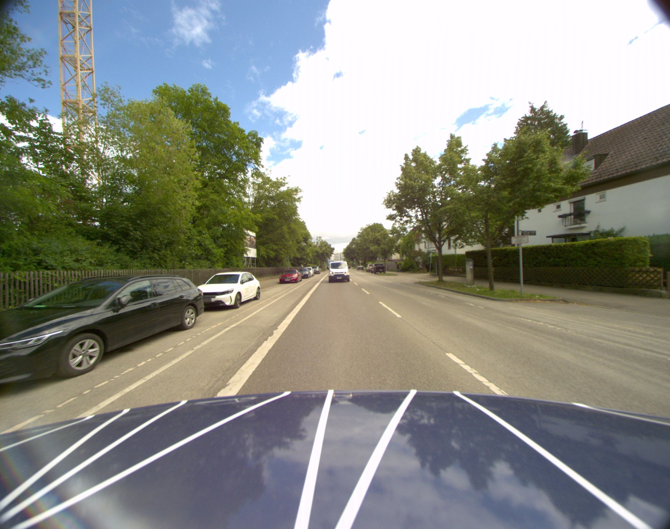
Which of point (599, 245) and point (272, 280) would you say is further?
point (272, 280)

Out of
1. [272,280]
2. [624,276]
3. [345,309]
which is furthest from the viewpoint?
[272,280]

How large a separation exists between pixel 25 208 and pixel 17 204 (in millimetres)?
174

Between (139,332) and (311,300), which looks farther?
(311,300)

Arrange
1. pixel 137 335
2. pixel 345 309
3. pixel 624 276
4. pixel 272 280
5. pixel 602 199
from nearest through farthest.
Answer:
pixel 137 335
pixel 345 309
pixel 624 276
pixel 602 199
pixel 272 280

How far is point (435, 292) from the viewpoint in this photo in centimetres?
1384

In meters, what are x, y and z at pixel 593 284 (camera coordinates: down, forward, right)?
(0.92, 11.09, 11.53)

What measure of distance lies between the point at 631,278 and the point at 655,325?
16.0 feet

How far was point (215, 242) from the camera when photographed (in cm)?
1889

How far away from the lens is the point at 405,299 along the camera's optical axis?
37.3 feet

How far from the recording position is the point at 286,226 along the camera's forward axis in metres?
32.5

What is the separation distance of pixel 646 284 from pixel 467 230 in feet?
34.9

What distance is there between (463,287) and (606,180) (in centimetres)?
1086

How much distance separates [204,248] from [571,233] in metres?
26.2

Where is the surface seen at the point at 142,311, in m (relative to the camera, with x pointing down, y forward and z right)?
(0.95, 4.88, -3.90)

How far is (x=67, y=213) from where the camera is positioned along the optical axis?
35.8 ft

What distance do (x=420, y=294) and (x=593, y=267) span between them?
7360 millimetres

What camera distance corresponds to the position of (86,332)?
3.73m

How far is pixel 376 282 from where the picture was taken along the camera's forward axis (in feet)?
71.5

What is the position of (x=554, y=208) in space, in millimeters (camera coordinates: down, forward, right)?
(-4221, 18919, 16681)

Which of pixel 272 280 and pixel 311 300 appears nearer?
pixel 311 300

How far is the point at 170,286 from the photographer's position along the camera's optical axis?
5980mm

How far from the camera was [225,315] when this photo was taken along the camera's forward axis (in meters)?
8.86
